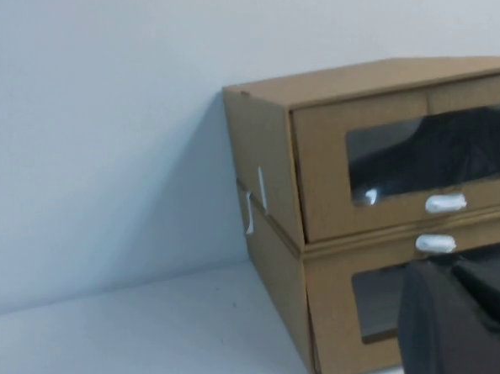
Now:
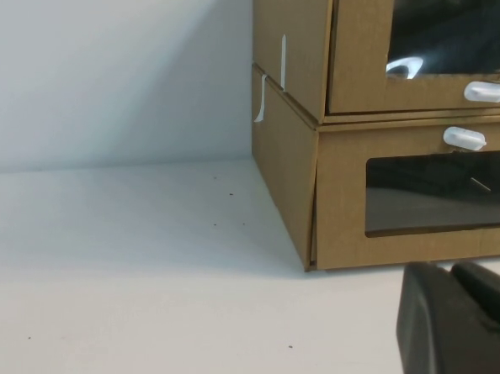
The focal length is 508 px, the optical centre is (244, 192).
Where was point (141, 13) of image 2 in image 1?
[131, 150]
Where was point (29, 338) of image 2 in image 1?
out of view
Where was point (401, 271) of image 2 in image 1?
[400, 371]
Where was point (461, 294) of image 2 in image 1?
on the gripper
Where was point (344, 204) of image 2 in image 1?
[338, 319]
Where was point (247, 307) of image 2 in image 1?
out of view
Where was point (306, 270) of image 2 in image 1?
out of view
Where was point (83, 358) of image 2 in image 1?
out of view
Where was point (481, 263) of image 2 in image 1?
hidden
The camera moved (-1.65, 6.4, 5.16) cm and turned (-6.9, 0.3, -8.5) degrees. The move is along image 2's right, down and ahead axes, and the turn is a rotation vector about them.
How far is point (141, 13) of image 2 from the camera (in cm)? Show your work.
Same point in image 1: (131, 150)
Lens distortion: small
With the camera's turn undone = (131, 150) rotated by (6.9, -0.3, 8.5) degrees = (138, 71)
Shift in y = 71 - 13 = 58 px
Pixels from centre = 71 - 192 = -121 px
Depth = (focal length · move down - pixels from centre · move ahead) / shift = (508 · 6.4 - (-121) · 5.16) / 58 = (3251.2 - (-624.36)) / 58 = 3875.56 / 58 = 66.8 cm
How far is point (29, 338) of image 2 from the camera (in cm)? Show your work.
Same point in image 1: out of view, so can't triangulate
Depth by eye ≈ 39.9 cm
